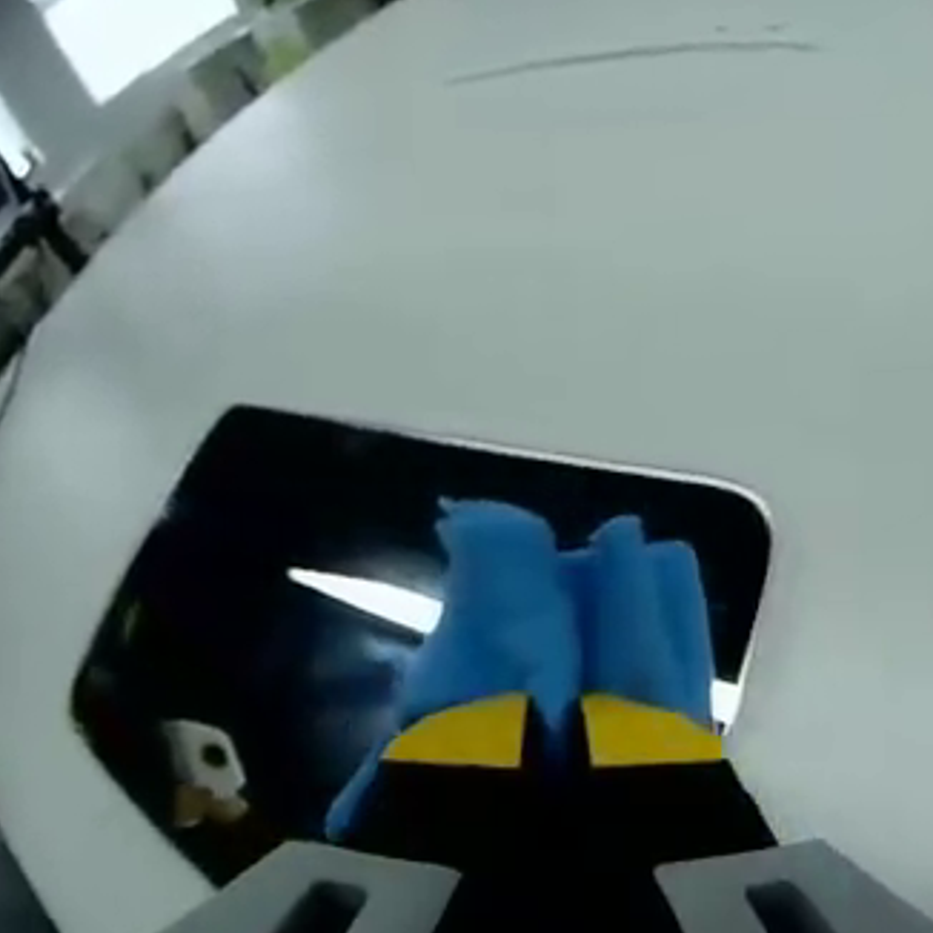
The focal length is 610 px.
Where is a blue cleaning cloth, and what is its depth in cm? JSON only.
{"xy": [545, 622], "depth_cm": 11.2}
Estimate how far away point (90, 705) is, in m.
0.17
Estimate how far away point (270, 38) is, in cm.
301.2
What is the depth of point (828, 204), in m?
0.20
